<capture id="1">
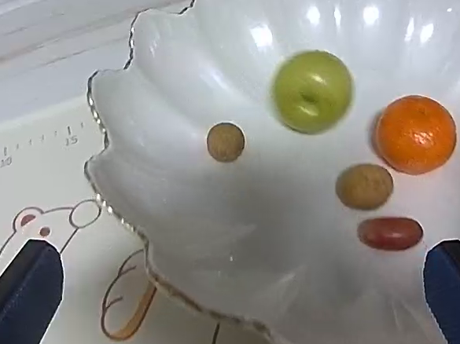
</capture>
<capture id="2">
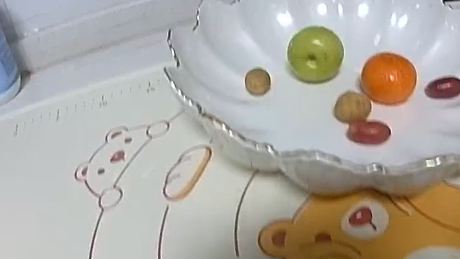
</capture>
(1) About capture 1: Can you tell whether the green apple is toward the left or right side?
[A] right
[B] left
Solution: A
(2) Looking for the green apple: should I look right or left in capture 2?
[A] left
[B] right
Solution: B
